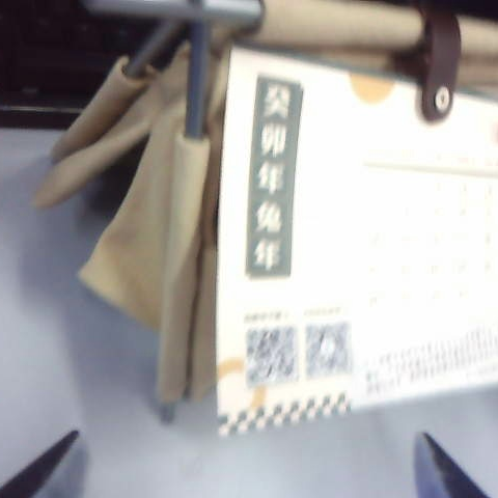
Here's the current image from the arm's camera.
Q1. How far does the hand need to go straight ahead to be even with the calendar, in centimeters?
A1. 8.6 cm.

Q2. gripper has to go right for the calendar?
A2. yep

